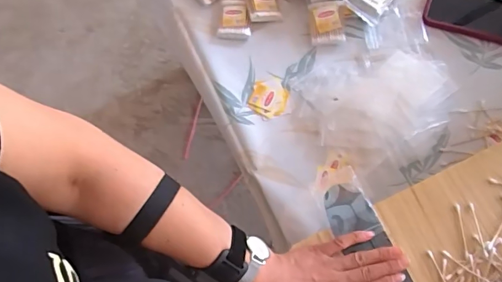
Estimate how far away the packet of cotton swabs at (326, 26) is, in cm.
72.2
